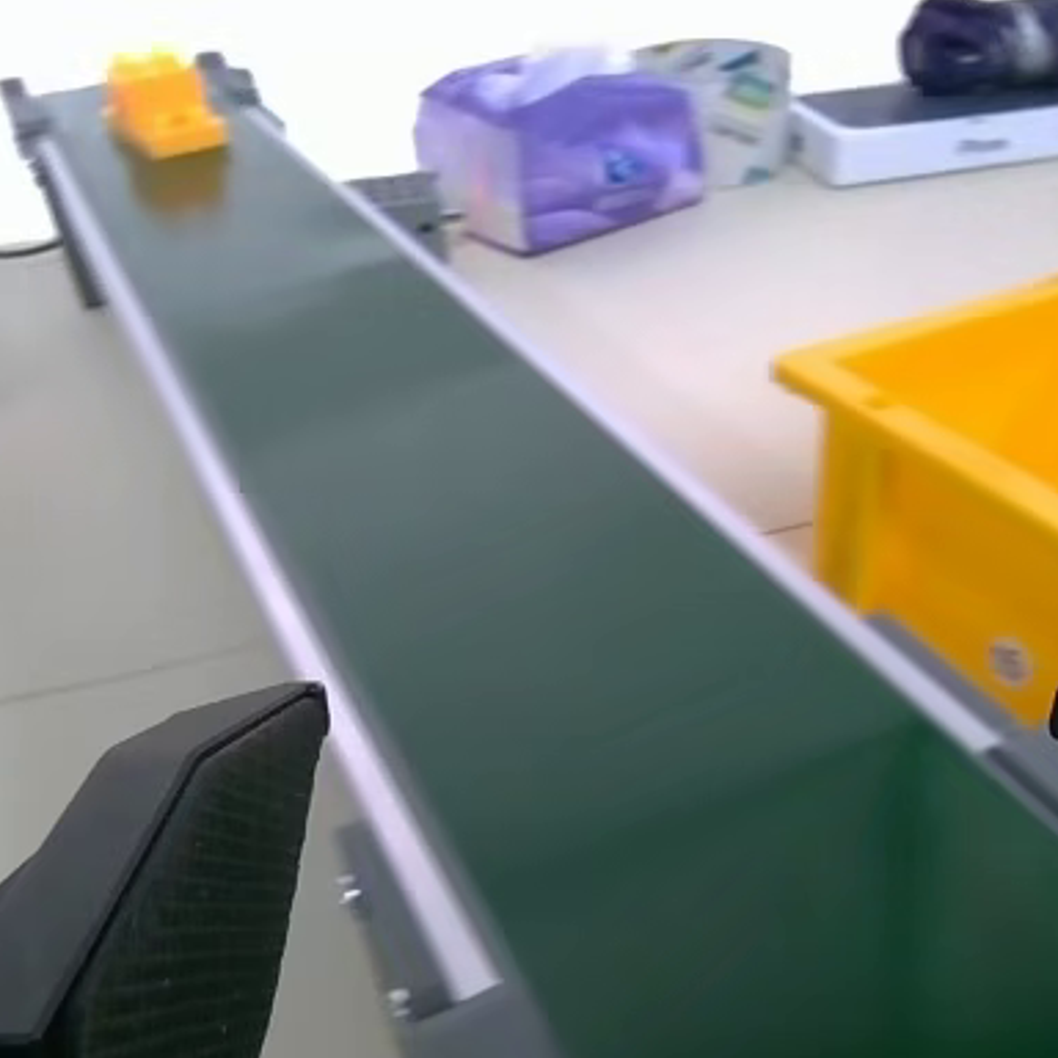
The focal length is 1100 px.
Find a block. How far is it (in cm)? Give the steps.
Position in the image: (158, 106)
Edge pixels: (109, 112), (206, 96)
Span in pixels = sqrt((206 - 109)^2 + (112 - 96)^2) = 98 px
Actual span: about 4.3 cm
Depth = focal length * actual span / span in pixels = 1100 * 4.3 / 98 = 48.3 cm
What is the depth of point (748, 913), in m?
0.14
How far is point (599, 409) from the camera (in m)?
0.26
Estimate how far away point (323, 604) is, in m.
0.20
